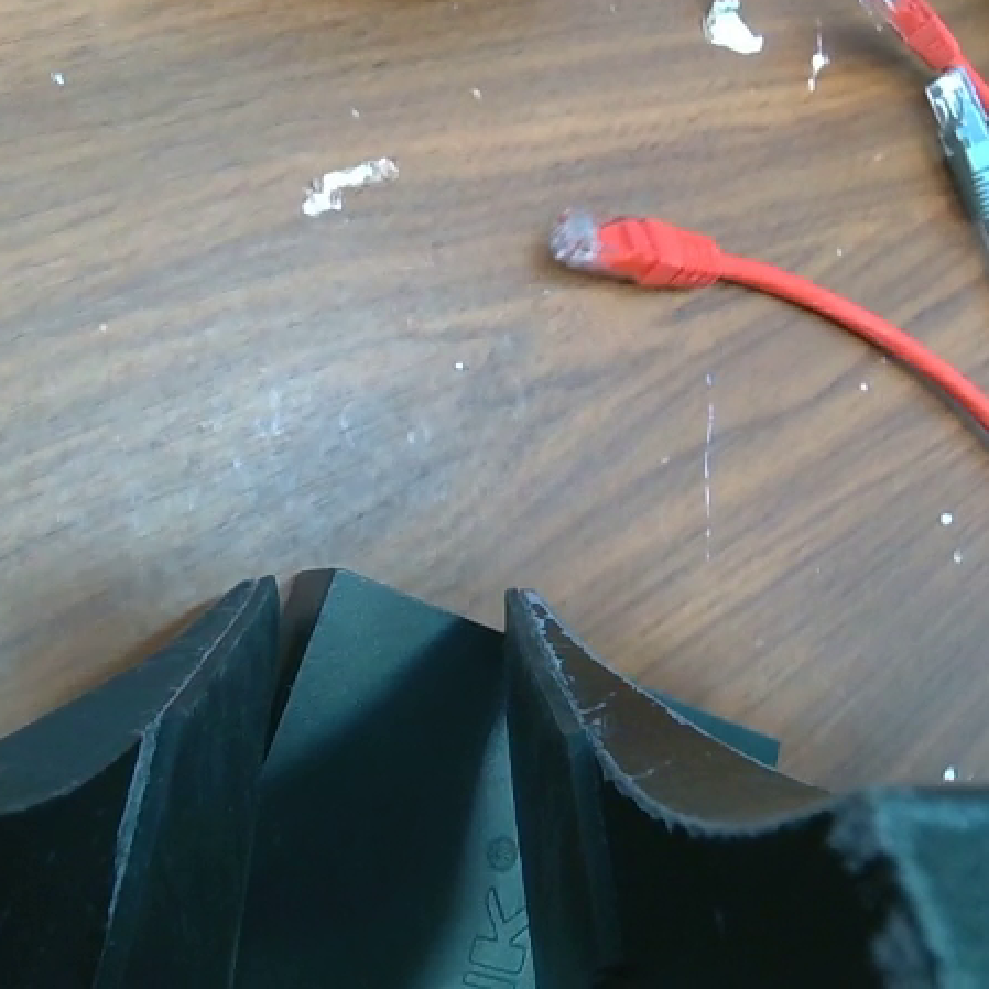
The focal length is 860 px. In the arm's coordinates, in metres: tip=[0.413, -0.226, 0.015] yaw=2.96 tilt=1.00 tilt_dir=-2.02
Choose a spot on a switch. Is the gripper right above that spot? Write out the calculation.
Switch: pixel (382, 780)
Where the gripper would land: (391, 609)
Offset right in the picture: about -0.006 m
Offset up in the picture: about -0.026 m
Picture right, in the arm's axes = (cos(yaw), sin(yaw)) = (cos(2.96), sin(2.96)) = (-0.984, 0.181)
Picture up, in the arm's axes = (-sin(yaw), cos(yaw)) = (-0.181, -0.984)
Move = offset right * picture right + offset up * picture up = -0.006 * (-0.984, 0.181) + (-0.026) * (-0.181, -0.984) = (0.011, 0.024) m
Target = tip + move = (0.413, -0.226) + (0.011, 0.024) = (0.424, -0.202) m
Length of the move = sqrt(0.011^2 + 0.024^2) = 0.026 m
Lined up (within 0.02 m)? 0.026 >= 0.02, so no
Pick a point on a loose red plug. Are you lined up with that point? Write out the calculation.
Loose red plug: pixel (624, 247)
Where the gripper would land: (391, 609)
Offset right in the picture: about 0.051 m
Offset up in the picture: about 0.072 m
Picture right, in the arm's axes = (cos(yaw), sin(yaw)) = (cos(2.96), sin(2.96)) = (-0.984, 0.181)
Picture up, in the arm's axes = (-sin(yaw), cos(yaw)) = (-0.181, -0.984)
Move = offset right * picture right + offset up * picture up = 0.051 * (-0.984, 0.181) + 0.072 * (-0.181, -0.984) = (-0.063, -0.062) m
Target = tip + move = (0.413, -0.226) + (-0.063, -0.062) = (0.350, -0.288) m
Length of the move = sqrt((-0.063)^2 + (-0.062)^2) = 0.088 m
Lined up (within 0.02 m)? 0.088 >= 0.02, so no
